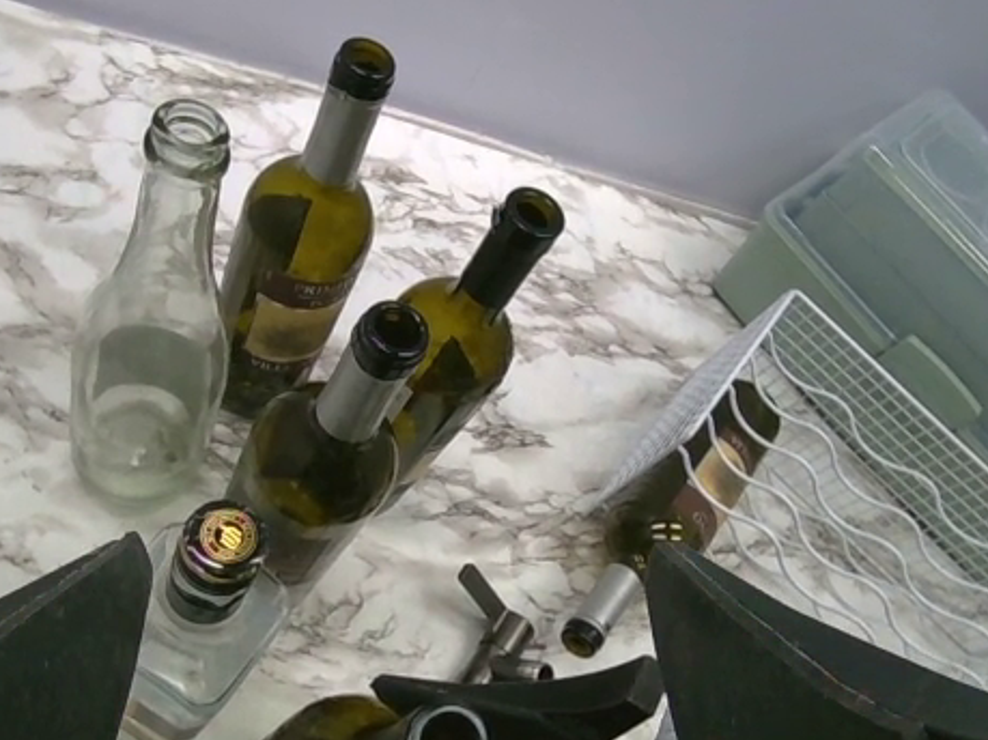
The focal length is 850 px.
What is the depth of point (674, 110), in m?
0.827
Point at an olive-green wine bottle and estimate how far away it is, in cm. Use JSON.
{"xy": [306, 222], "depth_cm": 44.9}
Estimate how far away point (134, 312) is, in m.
0.390
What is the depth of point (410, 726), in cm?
25.9
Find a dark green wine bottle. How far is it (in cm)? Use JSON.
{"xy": [315, 470], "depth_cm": 38.2}
